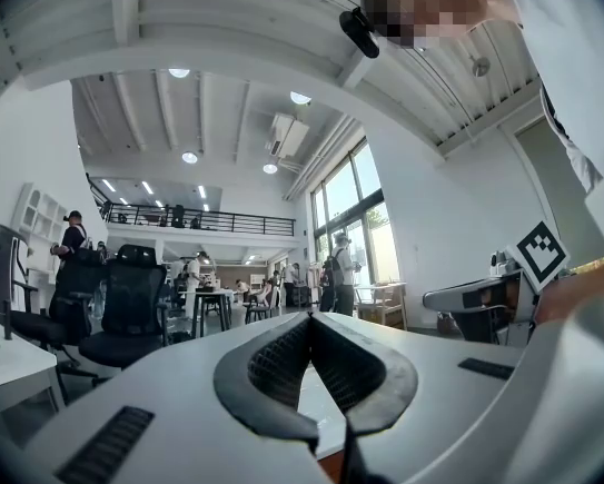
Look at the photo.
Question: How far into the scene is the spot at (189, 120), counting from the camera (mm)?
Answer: around 4643 millimetres

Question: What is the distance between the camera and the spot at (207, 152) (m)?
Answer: around 6.169 metres

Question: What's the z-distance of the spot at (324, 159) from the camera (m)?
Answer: around 5.430 metres

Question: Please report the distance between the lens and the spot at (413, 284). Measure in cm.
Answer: around 262.0 centimetres

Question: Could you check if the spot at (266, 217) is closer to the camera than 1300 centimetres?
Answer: yes

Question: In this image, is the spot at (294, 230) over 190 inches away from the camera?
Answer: yes

